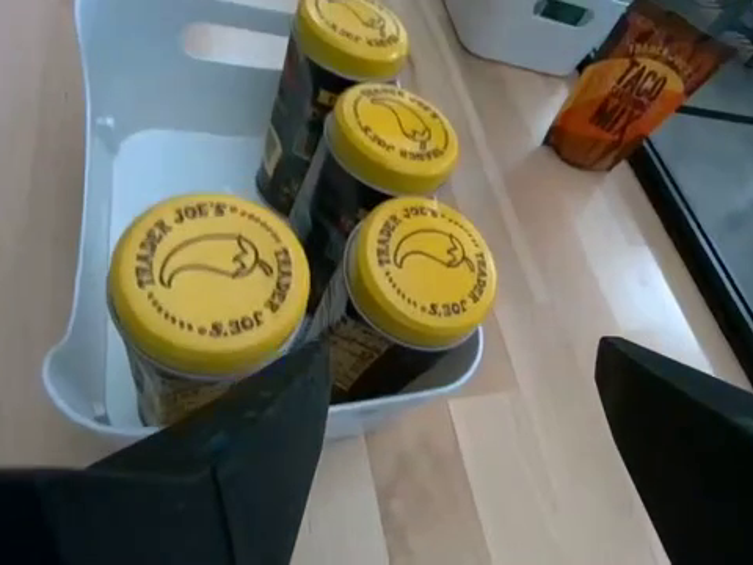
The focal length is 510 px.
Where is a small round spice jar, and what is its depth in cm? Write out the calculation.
Position in the image: (408, 297)
Opposite edges: (347, 243), (439, 358)
Apparent span = √((439 − 347)² + (358 − 243)²) = 147 px
Actual span ≈ 4.5 cm
Distance = focal length × actual span / apparent span = 510 × 4.5 / 147 = 15.6 cm
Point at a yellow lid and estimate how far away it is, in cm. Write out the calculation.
Position in the image: (210, 269)
Opposite edges: (109, 284), (308, 284)
Apparent span = 308 − 109 = 199 px
Actual span ≈ 4.7 cm
Distance = focal length × actual span / apparent span = 510 × 4.7 / 199 = 12.0 cm
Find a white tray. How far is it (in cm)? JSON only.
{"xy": [179, 109], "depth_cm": 27.0}
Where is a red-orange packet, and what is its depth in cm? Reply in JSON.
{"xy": [659, 57], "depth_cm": 34.6}
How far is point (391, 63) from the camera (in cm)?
20.7
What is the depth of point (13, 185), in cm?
23.6
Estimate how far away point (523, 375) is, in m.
0.289
